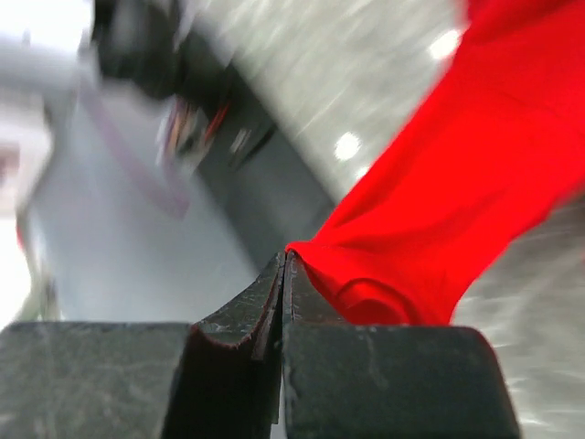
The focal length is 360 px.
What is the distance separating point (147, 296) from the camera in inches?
19.06

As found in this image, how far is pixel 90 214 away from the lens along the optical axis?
0.581 m

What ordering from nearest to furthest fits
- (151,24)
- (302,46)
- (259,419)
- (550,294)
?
(259,419) → (550,294) → (151,24) → (302,46)

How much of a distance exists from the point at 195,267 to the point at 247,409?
0.394 metres

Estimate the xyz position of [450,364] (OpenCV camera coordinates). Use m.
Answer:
(0.013, 0.013, 0.031)

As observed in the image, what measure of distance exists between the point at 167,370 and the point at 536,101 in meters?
0.271

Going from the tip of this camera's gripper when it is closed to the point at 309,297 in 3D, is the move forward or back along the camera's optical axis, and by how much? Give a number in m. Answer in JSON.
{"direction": "back", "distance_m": 0.054}

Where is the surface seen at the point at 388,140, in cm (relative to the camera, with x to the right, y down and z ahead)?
(7.5, -6.7, 30.8)

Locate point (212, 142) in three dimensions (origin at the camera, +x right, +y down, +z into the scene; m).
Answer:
(-0.104, -0.090, 0.425)

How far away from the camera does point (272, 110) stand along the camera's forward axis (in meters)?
0.381

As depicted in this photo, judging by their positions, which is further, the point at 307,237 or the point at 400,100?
the point at 307,237

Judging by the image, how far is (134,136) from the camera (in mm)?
526

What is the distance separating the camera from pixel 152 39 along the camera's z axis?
0.301m

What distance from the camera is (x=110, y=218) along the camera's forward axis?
0.548m

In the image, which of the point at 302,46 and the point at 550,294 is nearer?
the point at 550,294

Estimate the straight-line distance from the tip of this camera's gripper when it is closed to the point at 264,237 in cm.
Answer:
22.8

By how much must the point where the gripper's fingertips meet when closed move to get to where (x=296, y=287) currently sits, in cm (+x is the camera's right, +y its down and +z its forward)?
(0.4, 0.1, -4.6)

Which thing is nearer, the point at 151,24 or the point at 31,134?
the point at 151,24

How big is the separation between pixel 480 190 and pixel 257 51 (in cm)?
29.0

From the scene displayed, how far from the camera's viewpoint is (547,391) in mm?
238

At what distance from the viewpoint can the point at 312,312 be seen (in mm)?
85

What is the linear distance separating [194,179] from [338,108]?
20.7 cm

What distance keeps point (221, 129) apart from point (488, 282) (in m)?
0.315

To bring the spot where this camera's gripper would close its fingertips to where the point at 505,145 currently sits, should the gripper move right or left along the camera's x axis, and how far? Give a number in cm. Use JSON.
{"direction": "right", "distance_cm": 13.8}

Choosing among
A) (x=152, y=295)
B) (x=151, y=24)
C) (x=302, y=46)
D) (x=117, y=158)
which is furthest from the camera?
(x=117, y=158)

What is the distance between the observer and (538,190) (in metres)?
0.216

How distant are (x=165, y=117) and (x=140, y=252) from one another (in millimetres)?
190
